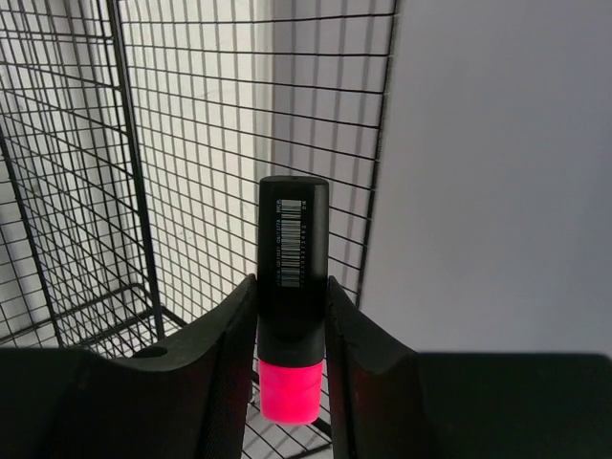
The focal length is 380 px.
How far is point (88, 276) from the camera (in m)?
0.310
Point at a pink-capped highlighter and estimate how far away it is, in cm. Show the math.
Position in the image: (294, 203)
Endpoints: (288, 424), (294, 177)
Size in pixels = √((294 - 288)² + (424 - 177)²) = 247 px
Real size ≈ 8.7 cm
Depth = focal length · real size / size in pixels = 380 · 8.7 / 247 = 13.4 cm
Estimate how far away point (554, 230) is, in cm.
27.9
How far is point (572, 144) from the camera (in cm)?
25.6
